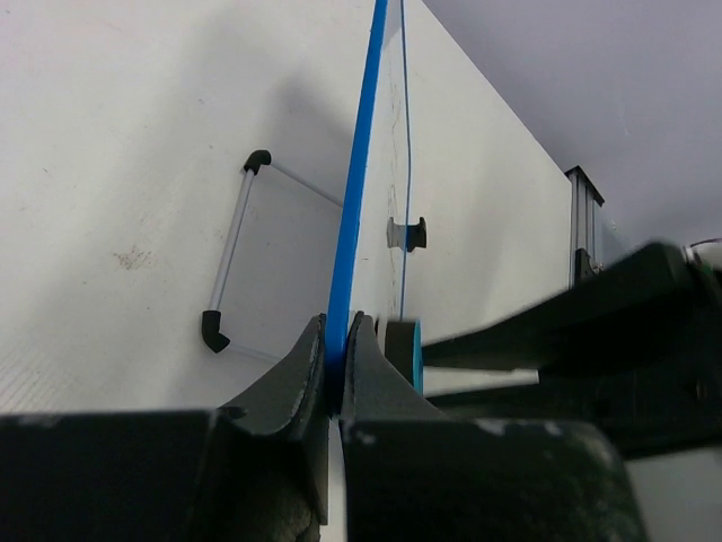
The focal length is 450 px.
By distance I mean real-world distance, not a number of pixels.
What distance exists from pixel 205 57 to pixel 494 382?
387mm

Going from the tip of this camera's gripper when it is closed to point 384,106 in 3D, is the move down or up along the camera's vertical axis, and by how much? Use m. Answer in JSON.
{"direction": "up", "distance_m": 0.094}

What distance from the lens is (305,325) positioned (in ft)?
1.030

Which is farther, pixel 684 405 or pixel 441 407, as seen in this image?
pixel 441 407

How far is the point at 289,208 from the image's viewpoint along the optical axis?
0.343 meters

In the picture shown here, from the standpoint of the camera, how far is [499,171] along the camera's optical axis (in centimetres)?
61.3

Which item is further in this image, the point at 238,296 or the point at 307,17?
the point at 307,17

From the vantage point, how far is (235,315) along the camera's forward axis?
11.09 inches

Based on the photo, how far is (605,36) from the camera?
0.662m

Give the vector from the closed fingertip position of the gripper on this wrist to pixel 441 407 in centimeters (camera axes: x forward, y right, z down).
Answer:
(5.6, 4.4, 4.4)

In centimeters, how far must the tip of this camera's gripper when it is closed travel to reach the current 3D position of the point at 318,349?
3.9

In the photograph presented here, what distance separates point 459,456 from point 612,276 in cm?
18.1

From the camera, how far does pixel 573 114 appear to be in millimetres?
753

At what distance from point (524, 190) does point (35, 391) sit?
0.615 meters

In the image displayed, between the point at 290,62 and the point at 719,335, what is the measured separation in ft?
1.261

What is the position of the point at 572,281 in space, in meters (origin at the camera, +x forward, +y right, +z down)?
(0.640, 0.310, 0.008)

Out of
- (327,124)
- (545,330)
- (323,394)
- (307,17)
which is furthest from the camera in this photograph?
(307,17)

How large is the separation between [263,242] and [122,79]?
0.140 m

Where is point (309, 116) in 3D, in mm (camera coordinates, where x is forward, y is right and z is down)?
(397, -44, -143)

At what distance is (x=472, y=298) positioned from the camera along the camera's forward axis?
459 mm

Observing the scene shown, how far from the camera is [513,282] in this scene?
0.527 meters

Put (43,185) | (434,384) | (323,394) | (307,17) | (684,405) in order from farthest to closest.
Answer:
(307,17)
(434,384)
(43,185)
(684,405)
(323,394)

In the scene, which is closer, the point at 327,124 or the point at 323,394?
the point at 323,394

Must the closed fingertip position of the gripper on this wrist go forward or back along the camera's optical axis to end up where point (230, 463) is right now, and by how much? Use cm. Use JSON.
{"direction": "back", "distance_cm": 10.8}

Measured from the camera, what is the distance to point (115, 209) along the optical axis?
257mm

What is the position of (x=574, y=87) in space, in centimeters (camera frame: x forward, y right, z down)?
(72.3, 35.6, -31.0)
